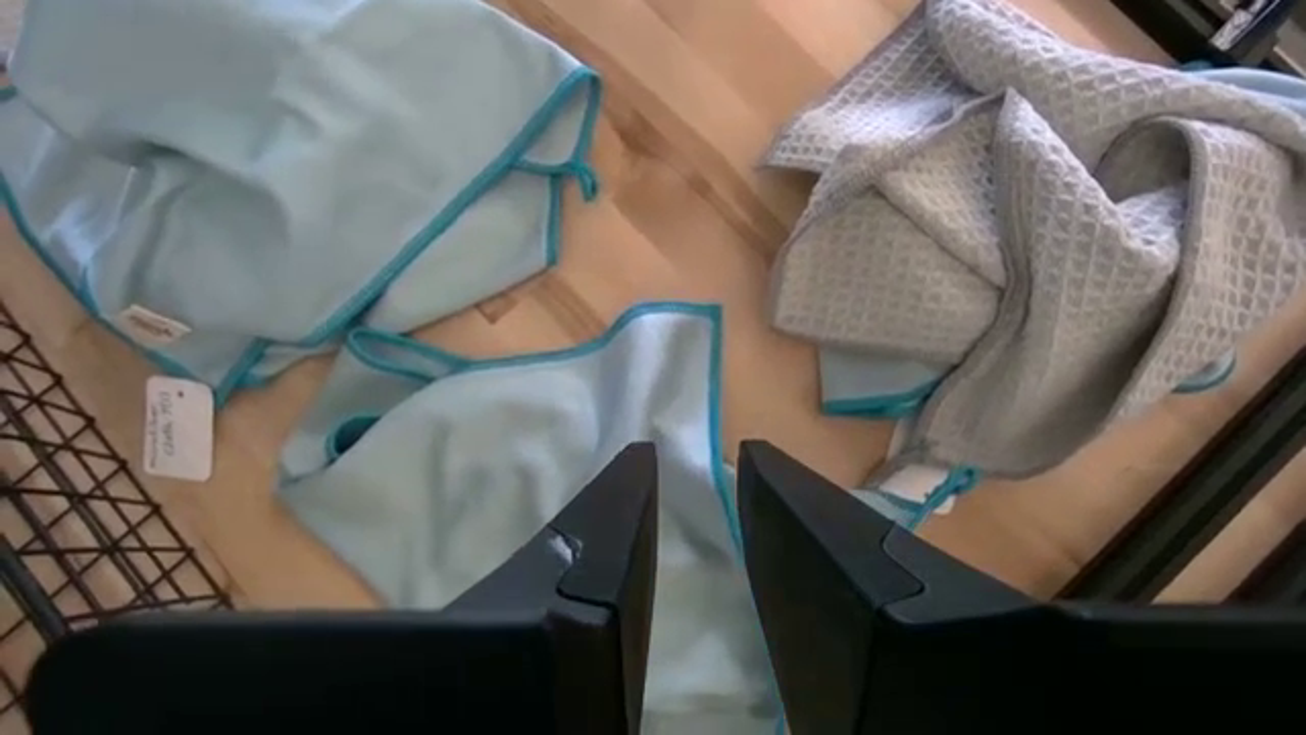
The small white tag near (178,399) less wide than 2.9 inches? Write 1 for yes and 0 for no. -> 1
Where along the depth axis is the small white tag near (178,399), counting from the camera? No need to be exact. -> about 13 inches
